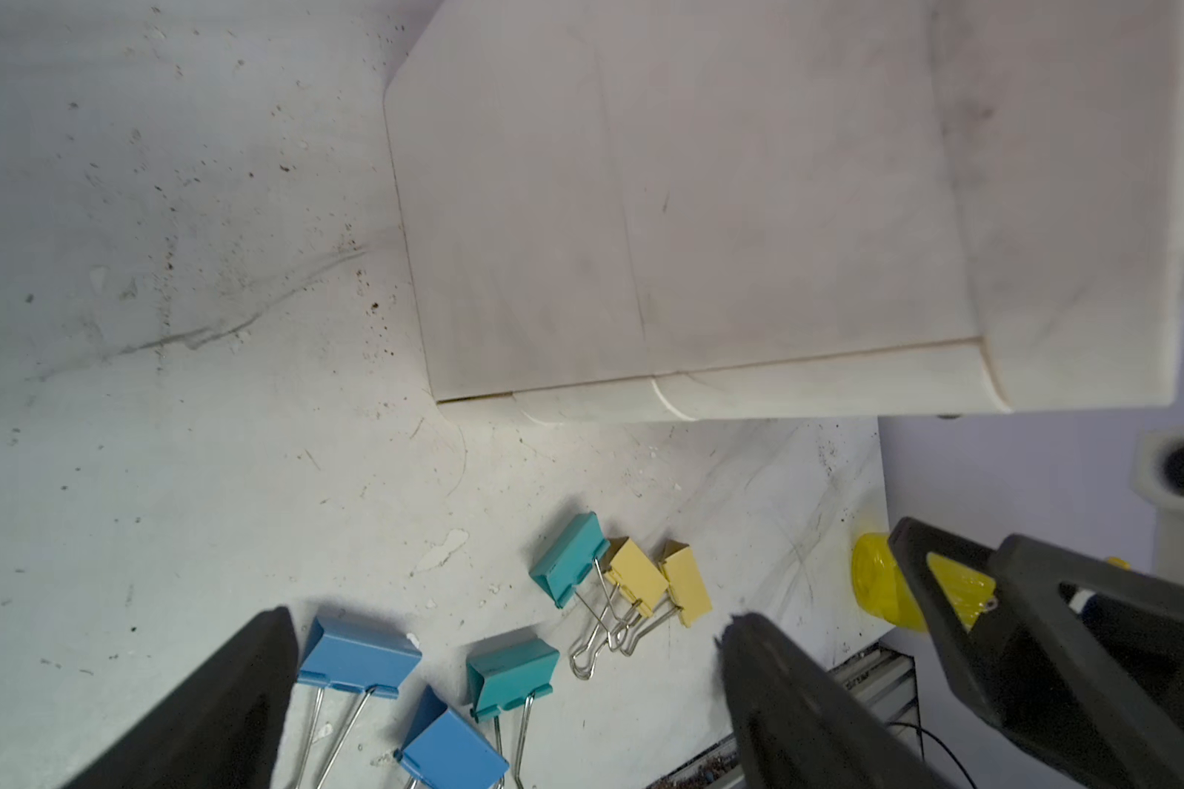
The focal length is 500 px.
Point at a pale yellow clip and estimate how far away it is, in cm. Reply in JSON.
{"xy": [679, 560], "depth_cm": 36.2}
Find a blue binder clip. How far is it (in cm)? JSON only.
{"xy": [447, 758], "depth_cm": 23.9}
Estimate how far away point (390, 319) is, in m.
0.27
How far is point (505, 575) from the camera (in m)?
0.29
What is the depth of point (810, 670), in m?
0.08
